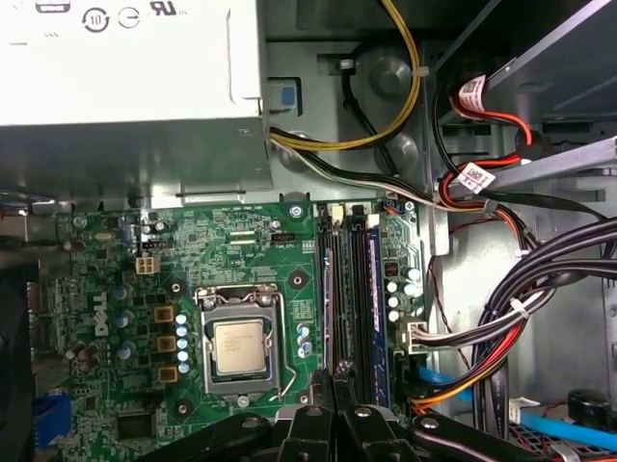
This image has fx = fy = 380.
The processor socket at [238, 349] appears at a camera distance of 0.232 metres.
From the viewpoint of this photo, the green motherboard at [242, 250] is 0.238 metres away.
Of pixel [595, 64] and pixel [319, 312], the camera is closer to pixel [595, 64].
